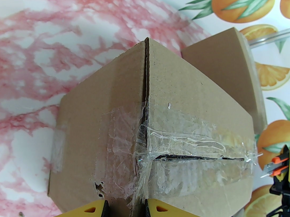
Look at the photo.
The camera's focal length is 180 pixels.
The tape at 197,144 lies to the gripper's right.
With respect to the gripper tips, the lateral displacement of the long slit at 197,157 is 6cm right.
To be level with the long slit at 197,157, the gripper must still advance 3cm.
